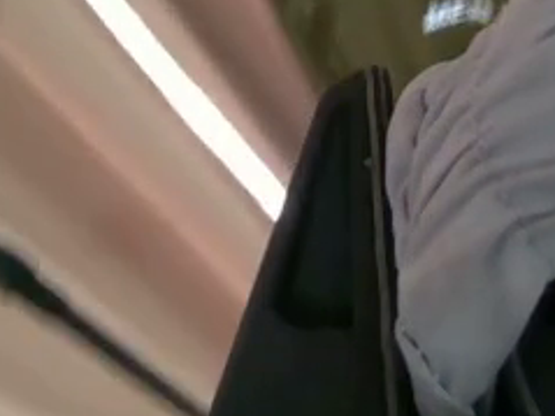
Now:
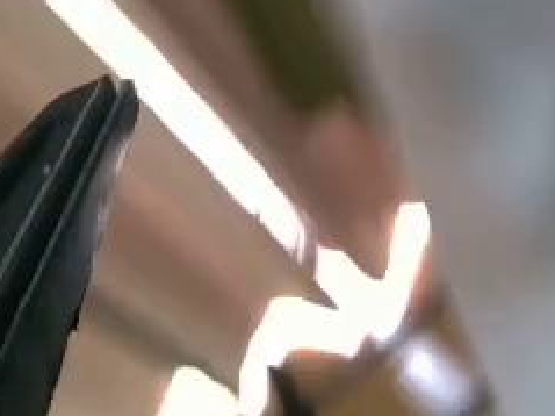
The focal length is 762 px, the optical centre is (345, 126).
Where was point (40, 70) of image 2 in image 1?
[145, 161]
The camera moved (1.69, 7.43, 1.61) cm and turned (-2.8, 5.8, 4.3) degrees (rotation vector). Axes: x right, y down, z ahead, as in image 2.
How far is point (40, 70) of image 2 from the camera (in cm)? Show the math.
Same point in image 1: (145, 161)
Lens distortion: small
Without the rotation = (145, 161) rotated by (2.8, -5.8, -4.3) degrees = (62, 143)
Disparity in y = 143 - 70 = 73 px
Pixels from centre = 143 - 126 = 17 px
Depth = (focal length × move down - pixels from centre × move ahead) / disparity = (762 × 7.43 - 17 × 1.61) / 73 = (5661.66 - 27.37) / 73 = 5634.29 / 73 = 77.2 cm
